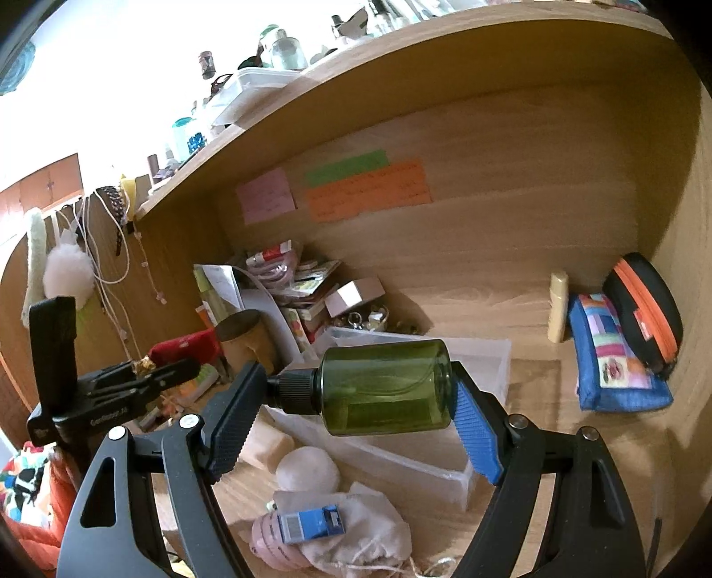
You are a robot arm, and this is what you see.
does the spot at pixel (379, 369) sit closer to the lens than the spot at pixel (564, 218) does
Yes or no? yes
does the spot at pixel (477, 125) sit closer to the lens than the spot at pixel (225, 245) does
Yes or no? yes
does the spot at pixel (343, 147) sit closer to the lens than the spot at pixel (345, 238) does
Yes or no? yes
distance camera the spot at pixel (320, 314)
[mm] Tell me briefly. Looks like 456 mm.
